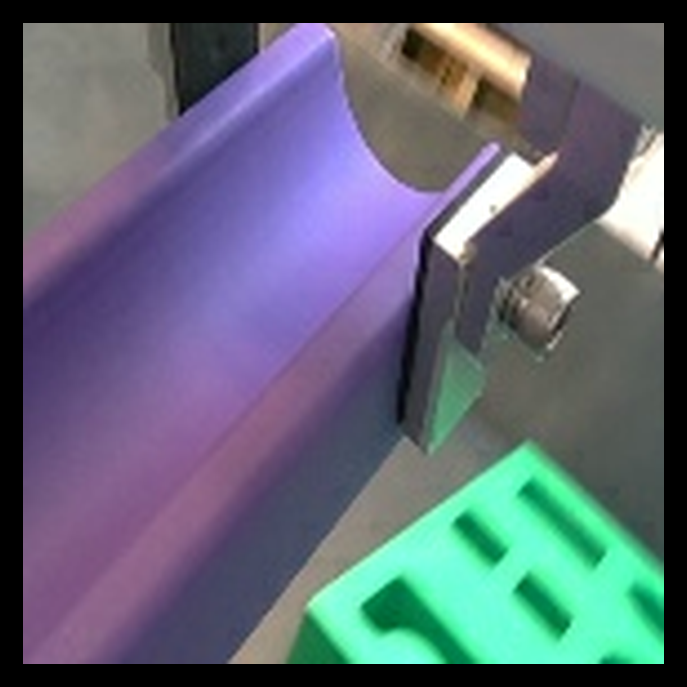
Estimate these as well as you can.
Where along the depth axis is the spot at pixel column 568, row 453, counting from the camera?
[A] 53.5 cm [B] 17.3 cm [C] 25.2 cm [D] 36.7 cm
A

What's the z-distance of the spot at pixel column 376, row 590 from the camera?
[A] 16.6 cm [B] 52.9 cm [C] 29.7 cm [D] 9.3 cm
C

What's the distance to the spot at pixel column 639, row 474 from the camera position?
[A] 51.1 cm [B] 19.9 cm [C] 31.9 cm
A

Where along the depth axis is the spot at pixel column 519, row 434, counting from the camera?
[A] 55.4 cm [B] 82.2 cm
A

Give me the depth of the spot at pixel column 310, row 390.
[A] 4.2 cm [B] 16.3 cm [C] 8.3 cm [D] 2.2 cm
B

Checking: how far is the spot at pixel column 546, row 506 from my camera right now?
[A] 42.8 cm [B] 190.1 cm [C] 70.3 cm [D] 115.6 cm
A

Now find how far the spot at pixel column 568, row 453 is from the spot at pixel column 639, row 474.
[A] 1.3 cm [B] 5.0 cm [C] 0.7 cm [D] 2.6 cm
B

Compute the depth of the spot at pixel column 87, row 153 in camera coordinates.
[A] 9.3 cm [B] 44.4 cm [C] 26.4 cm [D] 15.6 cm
B

